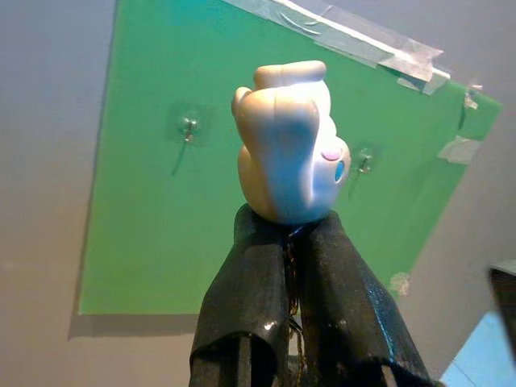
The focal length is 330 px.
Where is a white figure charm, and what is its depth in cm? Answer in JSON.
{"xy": [294, 161], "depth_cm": 6.9}
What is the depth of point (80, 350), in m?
0.51
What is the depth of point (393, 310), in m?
0.06
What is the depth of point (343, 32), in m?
0.39
